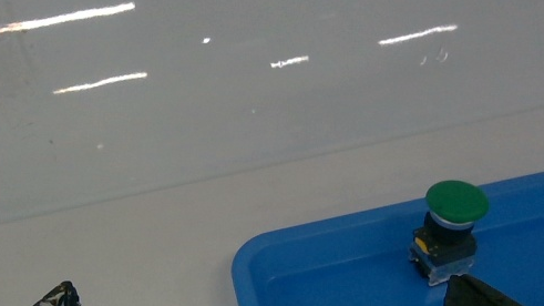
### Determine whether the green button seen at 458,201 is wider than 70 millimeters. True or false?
False.

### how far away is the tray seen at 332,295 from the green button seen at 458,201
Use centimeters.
11.2

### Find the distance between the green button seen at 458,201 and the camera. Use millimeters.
294

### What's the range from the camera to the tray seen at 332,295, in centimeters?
33.8

